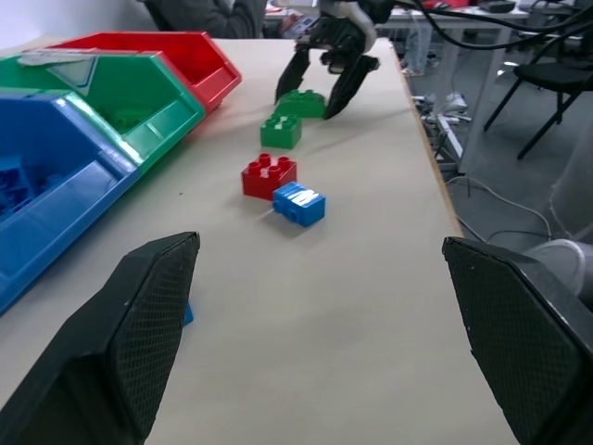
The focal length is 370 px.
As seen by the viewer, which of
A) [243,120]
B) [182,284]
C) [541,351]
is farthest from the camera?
[243,120]

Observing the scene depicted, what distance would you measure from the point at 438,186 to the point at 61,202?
25.6cm

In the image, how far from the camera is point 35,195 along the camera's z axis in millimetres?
233

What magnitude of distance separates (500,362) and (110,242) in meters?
0.23

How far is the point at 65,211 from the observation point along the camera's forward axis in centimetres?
20.2

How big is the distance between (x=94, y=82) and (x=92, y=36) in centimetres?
12.6

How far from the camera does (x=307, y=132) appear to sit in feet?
1.22

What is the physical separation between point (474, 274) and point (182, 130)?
0.940 ft

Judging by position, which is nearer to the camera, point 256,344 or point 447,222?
point 256,344

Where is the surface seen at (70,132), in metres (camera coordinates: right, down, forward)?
(-0.150, -0.061, 0.240)

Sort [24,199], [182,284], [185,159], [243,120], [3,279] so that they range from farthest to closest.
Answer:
[243,120] > [185,159] > [24,199] > [3,279] > [182,284]

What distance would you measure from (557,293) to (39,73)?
0.42m

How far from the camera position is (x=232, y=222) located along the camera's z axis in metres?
0.25

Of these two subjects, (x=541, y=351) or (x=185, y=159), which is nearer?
(x=541, y=351)

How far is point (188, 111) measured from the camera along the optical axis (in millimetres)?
335

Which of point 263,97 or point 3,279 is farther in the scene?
point 263,97

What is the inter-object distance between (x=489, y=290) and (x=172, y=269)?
2.75 inches

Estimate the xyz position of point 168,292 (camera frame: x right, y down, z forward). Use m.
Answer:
(-0.027, 0.015, 0.078)

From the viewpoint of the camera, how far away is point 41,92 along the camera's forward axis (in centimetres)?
24.2

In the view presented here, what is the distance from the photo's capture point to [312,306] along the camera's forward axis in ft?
0.62

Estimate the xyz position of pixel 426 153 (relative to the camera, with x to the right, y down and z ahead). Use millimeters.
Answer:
(118, -64, 328)

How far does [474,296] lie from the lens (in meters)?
0.09

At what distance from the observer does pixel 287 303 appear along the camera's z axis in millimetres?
191
